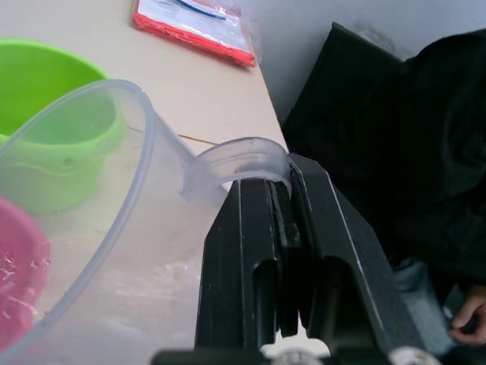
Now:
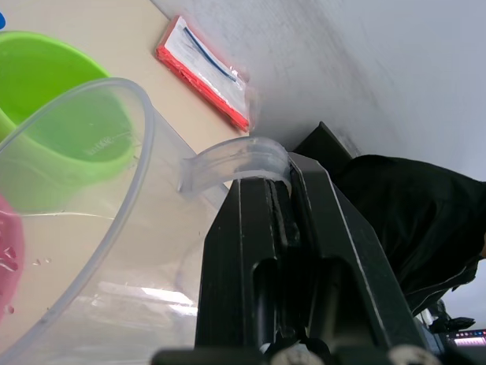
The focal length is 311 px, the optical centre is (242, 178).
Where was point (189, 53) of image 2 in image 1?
[167, 9]
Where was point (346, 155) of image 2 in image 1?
[374, 49]
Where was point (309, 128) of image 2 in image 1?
[323, 34]
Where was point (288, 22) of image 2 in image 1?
out of view
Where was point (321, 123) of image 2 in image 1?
[334, 24]
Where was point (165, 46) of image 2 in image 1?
[139, 11]
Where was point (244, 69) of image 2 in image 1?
[231, 2]
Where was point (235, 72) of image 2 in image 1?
[222, 10]
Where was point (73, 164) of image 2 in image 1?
[57, 150]
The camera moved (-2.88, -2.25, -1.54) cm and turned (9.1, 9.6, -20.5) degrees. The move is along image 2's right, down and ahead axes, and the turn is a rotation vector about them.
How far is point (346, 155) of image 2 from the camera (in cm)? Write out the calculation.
In image 1: (374, 49)
Lens distortion: small
With the camera's turn undone = (374, 49) rotated by (-9.1, -9.6, 20.5) degrees = (337, 148)
Shift in x = 337 − 346 = -9 px, too small to triangulate
Estimated depth ≈ 90.5 cm
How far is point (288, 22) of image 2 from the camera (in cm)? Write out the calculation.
In image 1: out of view, so can't triangulate
Estimated depth ≈ 69.8 cm
